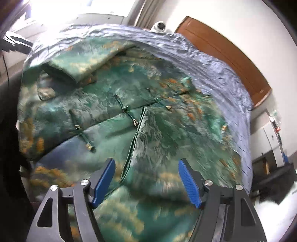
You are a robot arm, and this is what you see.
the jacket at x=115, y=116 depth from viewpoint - 21.2 cm
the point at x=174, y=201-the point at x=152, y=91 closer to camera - the point at x=174, y=201
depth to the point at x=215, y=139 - 29.6 cm
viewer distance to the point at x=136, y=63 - 34.9 cm
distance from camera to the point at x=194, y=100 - 37.6 cm
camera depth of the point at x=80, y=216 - 4.0 cm
